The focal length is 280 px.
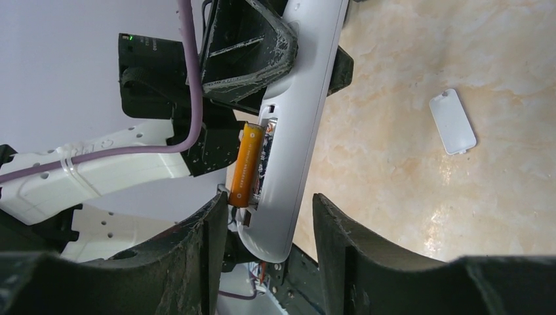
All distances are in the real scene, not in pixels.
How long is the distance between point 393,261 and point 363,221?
1.021ft

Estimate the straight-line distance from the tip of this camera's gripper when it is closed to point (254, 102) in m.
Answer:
0.071

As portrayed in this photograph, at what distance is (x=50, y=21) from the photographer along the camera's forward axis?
0.586m

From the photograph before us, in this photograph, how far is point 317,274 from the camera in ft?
1.415

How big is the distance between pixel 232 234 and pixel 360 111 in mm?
324

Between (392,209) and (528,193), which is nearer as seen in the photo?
(528,193)

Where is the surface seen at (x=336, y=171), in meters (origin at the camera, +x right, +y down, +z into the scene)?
(0.083, 0.017, 0.408)

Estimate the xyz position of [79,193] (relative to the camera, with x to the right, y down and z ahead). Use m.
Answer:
(-0.212, 0.037, 0.299)

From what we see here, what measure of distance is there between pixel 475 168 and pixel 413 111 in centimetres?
8.7

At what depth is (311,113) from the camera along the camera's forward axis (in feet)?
0.416

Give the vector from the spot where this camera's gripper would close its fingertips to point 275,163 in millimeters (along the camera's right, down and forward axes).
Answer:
(3, -19, -20)

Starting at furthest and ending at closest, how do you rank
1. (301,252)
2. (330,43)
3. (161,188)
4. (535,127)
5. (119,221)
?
1. (161,188)
2. (301,252)
3. (119,221)
4. (535,127)
5. (330,43)

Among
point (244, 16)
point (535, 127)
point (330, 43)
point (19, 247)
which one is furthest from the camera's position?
point (19, 247)

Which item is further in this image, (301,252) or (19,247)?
(301,252)

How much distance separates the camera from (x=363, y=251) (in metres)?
0.075

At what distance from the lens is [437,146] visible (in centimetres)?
28.1

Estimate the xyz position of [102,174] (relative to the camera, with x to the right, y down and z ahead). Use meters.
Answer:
(-0.184, 0.016, 0.294)

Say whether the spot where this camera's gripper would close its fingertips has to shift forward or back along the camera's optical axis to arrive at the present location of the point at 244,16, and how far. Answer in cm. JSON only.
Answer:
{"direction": "forward", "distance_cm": 2.5}

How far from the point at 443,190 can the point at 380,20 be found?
218 millimetres

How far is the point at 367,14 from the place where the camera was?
1.204 feet

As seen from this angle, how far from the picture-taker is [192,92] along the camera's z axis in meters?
0.182

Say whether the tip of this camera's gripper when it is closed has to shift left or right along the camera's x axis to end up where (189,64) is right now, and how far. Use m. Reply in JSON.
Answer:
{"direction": "left", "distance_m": 0.050}

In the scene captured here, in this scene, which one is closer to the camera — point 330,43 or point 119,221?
point 330,43

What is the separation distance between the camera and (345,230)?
0.094 metres

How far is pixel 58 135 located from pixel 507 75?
0.789 m

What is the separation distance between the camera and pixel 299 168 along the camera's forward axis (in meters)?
0.127

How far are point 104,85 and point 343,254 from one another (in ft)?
2.422
